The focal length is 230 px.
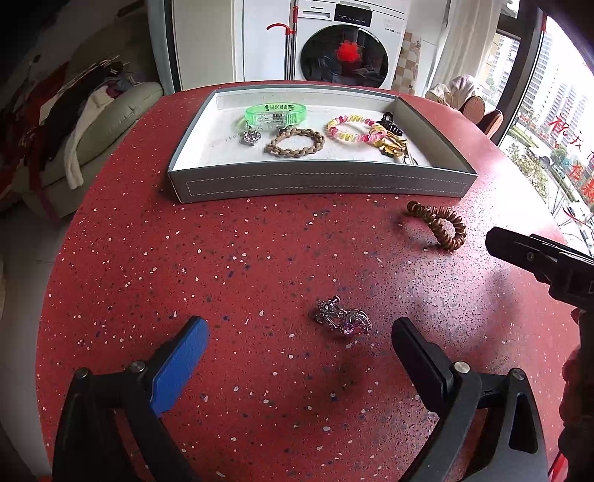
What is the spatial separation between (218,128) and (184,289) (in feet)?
0.68

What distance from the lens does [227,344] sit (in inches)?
4.69

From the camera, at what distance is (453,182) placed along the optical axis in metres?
0.18

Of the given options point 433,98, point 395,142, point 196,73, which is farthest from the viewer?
point 433,98

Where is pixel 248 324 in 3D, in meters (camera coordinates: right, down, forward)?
(-0.029, 0.041, 0.127)

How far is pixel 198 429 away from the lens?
0.294ft

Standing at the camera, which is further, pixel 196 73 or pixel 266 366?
pixel 196 73

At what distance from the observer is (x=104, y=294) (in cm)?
12.6

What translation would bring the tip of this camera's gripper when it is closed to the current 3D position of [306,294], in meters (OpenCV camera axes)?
(0.005, -0.010, 0.009)

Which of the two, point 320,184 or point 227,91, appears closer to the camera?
point 320,184

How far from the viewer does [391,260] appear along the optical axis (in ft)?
0.51

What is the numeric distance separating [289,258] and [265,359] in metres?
0.07

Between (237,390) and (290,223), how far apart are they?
0.389ft

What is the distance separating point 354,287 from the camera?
14.3 cm

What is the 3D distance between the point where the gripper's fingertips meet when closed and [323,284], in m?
0.03

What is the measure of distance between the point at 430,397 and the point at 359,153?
0.22 m

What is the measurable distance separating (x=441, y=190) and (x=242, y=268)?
19.9 cm

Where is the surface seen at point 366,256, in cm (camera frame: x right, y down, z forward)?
(4.7, 0.2, 15.7)

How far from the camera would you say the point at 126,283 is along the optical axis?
0.437 ft

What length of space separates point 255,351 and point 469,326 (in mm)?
151

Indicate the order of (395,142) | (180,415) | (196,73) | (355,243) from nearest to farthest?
(180,415)
(355,243)
(395,142)
(196,73)

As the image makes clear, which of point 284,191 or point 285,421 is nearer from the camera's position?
point 285,421

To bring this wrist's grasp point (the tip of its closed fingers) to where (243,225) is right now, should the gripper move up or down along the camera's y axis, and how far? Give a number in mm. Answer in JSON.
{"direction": "up", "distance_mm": 55}

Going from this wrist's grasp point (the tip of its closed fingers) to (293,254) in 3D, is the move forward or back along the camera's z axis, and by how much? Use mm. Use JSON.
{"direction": "forward", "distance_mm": 23}

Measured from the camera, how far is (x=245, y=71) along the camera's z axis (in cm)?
95.9

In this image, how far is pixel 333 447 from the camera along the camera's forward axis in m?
0.09

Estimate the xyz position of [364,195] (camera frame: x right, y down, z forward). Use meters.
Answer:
(0.057, -0.050, 0.190)
